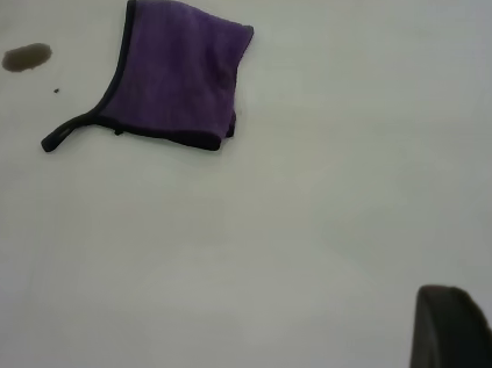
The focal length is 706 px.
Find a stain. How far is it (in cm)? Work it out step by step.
Pixel: (24, 58)
Edges: (1, 64), (51, 50)
Span in pixels = √((51 − 1)² + (64 − 50)²) = 52 px
Actual span ≈ 4.3 cm
Depth = focal length × actual span ÷ span in pixels = 706 × 4.3 ÷ 52 = 58.4 cm
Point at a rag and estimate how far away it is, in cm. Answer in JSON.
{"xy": [179, 79], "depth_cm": 56.4}
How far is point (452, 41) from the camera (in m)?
0.583
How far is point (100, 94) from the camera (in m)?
0.572
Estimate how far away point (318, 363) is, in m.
0.457
